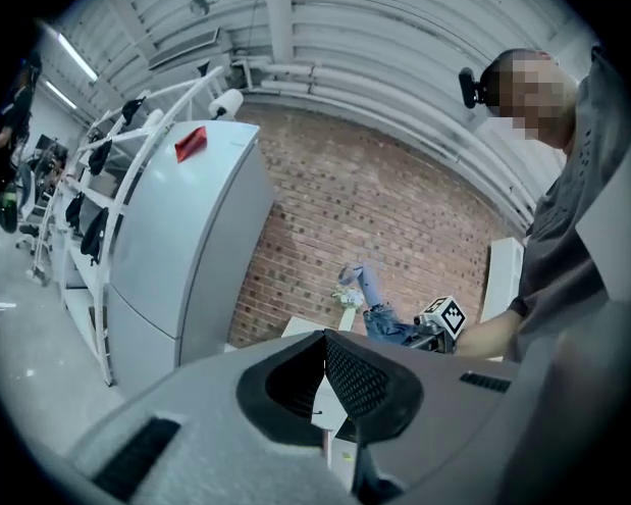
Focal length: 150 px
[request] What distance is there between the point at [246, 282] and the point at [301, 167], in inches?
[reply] 37.1 in
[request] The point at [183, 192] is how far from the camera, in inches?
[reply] 16.8 in
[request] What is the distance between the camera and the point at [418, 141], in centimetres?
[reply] 113.6 cm
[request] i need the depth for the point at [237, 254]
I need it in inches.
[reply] 29.4 in
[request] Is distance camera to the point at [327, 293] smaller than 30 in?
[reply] No
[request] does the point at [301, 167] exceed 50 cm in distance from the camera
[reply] Yes
